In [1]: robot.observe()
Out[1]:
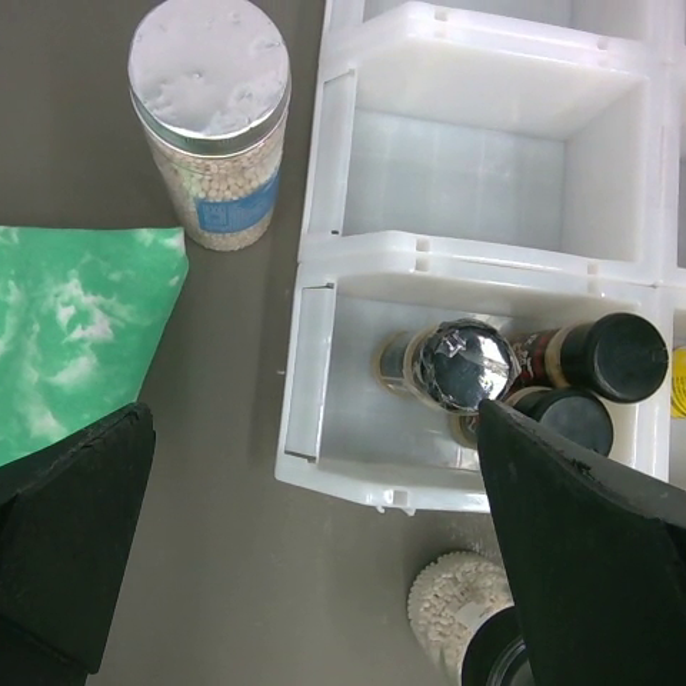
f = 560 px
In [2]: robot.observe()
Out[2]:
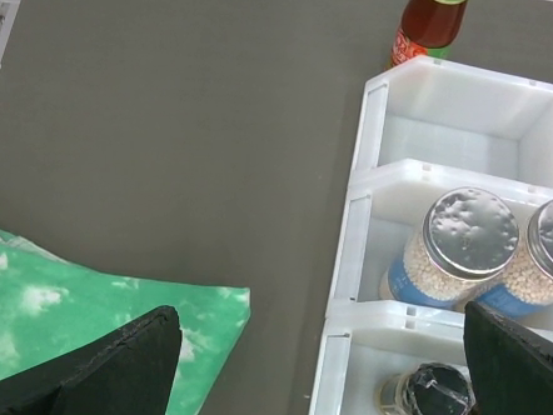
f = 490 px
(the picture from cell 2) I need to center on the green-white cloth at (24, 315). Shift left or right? Should be left.
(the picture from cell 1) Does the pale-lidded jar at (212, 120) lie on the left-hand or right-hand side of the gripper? It's left for the pale-lidded jar at (212, 120).
